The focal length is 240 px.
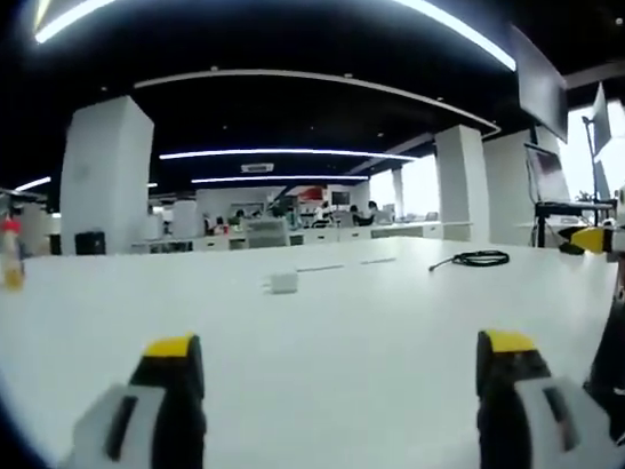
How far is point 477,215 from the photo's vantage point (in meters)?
3.964

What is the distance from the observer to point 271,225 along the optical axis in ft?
7.735

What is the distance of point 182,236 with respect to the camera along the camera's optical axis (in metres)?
2.449

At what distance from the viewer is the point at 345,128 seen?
14.960 feet

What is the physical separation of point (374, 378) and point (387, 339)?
69mm

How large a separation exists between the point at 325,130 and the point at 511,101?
3858mm

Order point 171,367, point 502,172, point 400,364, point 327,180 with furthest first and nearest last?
1. point 327,180
2. point 502,172
3. point 400,364
4. point 171,367

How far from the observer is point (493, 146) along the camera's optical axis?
14.066ft

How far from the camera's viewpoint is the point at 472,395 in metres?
0.110

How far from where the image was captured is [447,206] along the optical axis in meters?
4.530

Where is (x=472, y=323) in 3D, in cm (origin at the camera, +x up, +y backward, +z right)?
(-10.5, -21.7, 18.1)

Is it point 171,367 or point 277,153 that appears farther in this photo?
point 277,153

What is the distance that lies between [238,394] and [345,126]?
4.923 m

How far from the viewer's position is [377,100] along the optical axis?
3.471 m

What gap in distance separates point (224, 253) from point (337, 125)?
13.523ft

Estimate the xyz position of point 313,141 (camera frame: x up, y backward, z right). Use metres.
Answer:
(2.083, -5.098, -0.002)

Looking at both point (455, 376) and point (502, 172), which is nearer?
point (455, 376)

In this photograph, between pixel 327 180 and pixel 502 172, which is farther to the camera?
pixel 327 180

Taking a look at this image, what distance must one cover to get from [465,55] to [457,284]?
3.392 metres

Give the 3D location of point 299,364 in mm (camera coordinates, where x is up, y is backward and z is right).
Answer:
(-115, -192, -13)

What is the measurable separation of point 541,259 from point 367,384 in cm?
61.2

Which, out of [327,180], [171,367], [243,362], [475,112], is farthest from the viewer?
[327,180]

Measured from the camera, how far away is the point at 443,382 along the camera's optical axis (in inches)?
5.30
